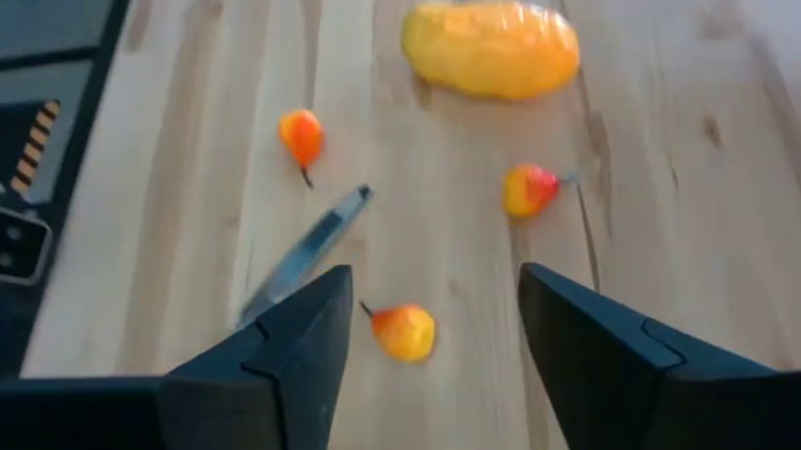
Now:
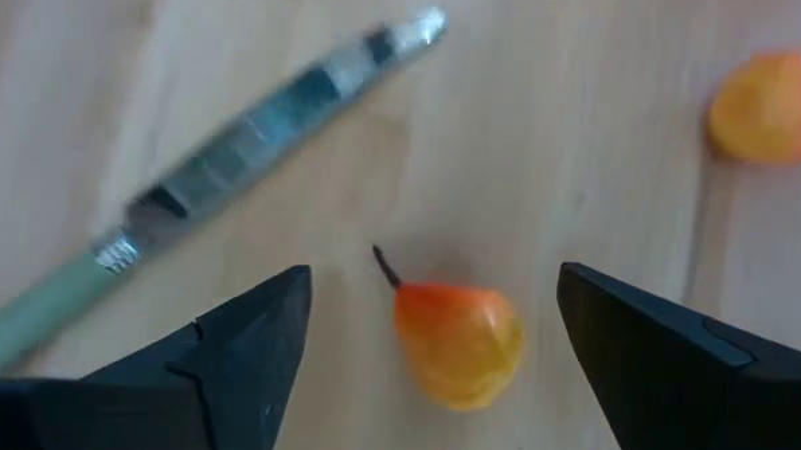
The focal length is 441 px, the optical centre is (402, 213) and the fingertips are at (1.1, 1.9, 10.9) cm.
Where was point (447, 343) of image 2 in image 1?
[394, 332]
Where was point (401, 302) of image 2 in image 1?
[373, 321]
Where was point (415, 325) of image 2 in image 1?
[380, 329]
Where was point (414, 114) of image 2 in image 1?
[368, 232]
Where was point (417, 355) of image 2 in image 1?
[383, 341]
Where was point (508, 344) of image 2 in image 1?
[422, 329]
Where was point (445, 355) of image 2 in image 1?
[394, 338]
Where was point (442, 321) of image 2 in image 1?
[391, 324]
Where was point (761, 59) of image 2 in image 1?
[513, 171]
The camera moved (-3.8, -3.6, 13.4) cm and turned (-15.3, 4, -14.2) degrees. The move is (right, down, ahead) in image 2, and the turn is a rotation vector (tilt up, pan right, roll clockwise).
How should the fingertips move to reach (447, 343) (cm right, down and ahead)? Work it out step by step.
Same point in image 1: (394, 332)
Lens distortion: small
Corrected for the turn = (394, 332) rotated by (15.3, -4, 14.2) degrees = (350, 204)
Disparity in y = 204 - 343 = -139 px
Pixels from centre = 204 - 213 = -9 px
Depth = (focal length × move down - pixels from centre × move ahead) / disparity = (441 × (-3.6) - (-9) × 13.4) / (-139) = (-1587.6 - (-120.6)) / (-139) = -1467 / (-139) = 10.6 cm
Right of the camera = (x - centre x) × depth / focal length = (447 - 402) × 10.6 / 441 = 1.1 cm
Down from the camera = (y - centre y) × depth / focal length = (343 - 213) × 10.6 / 441 = 3.1 cm
From the fingertips = (right, down, depth) - fingertips = (1.1, 3.1, 10.6) - (1.1, 1.9, 10.9) = (0.0, 1.2, -0.3) cm
If I closed now, would that point be between the fingertips? maybe
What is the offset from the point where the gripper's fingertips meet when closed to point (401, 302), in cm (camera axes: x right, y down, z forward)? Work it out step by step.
Same point in image 1: (373, 321)
Lens distortion: small
Corrected for the turn = (373, 321) rotated by (15.3, -4, 14.2) degrees = (332, 189)
Disparity in y = 189 - 302 = -113 px
Pixels from centre = 189 - 213 = -24 px
Depth = (focal length × move down - pixels from centre × move ahead) / disparity = (441 × (-3.6) - (-24) × 13.4) / (-113) = (-1587.6 - (-321.6)) / (-113) = -1266 / (-113) = 11.2 cm
Right of the camera = (x - centre x) × depth / focal length = (401 - 402) × 11.2 / 441 = 0.0 cm
Down from the camera = (y - centre y) × depth / focal length = (302 - 213) × 11.2 / 441 = 2.3 cm
From the fingertips = (right, down, depth) - fingertips = (0.0, 2.3, 11.2) - (1.1, 1.9, 10.9) = (-1.1, 0.4, 0.3) cm
If I closed now, would that point be between the fingertips? yes
